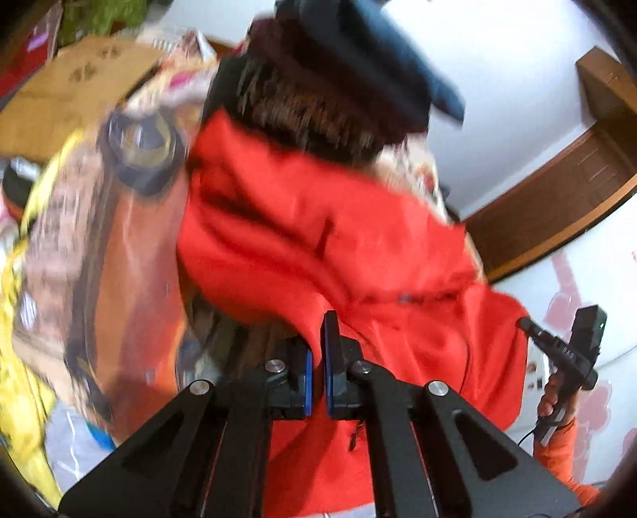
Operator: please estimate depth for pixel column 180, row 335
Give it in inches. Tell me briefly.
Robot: Pixel column 180, row 335 sits 7.6 in from the camera.
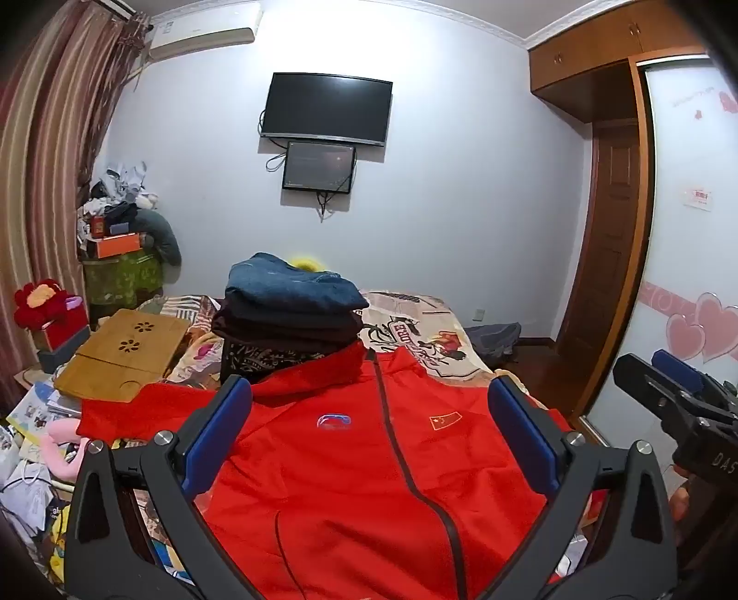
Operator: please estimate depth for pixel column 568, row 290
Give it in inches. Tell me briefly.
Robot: Pixel column 568, row 290 sits 78.4 in from the camera.
